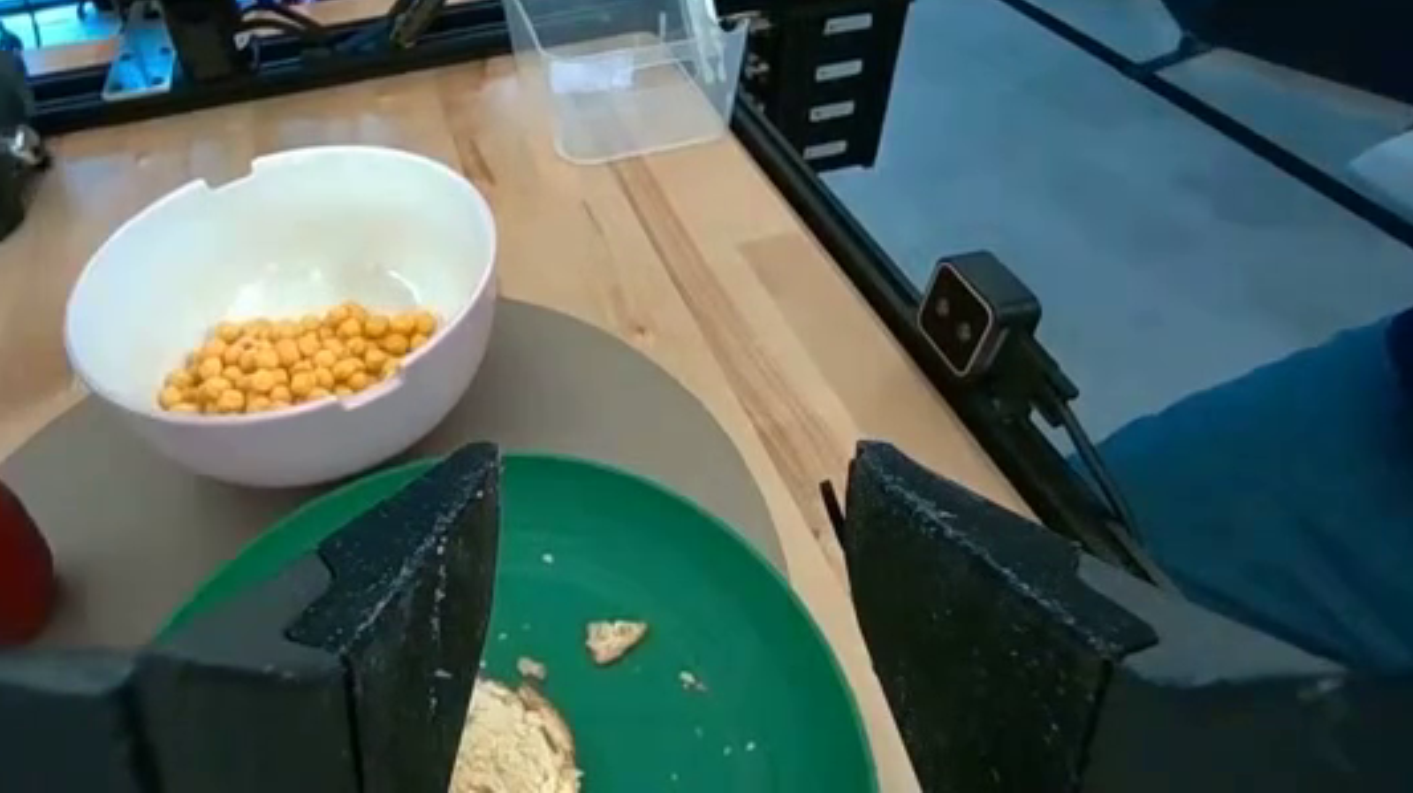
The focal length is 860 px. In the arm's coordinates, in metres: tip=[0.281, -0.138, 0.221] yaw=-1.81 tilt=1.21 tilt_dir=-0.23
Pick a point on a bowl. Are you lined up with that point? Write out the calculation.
Bowl: at (348, 224)
Spot straight below the gripper: below the image
Error right in the image: about -0.137 m
Error up in the image: about 0.301 m
Image right, in the arm's axes = (cos(yaw), sin(yaw)) = (cos(-1.81), sin(-1.81)) = (-0.237, -0.972)
Image up, in the arm's axes = (-sin(yaw), cos(yaw)) = (0.972, -0.237)
Move = error right * image right + error up * image up = -0.137 * (-0.237, -0.972) + 0.301 * (0.972, -0.237) = (0.325, 0.062) m
Target = tip + move = (0.281, -0.138) + (0.325, 0.062) = (0.606, -0.076) m
Length of the move = sqrt(0.325^2 + 0.062^2) = 0.331 m
Lined up (within 0.02 m)? 0.331 >= 0.02, so no
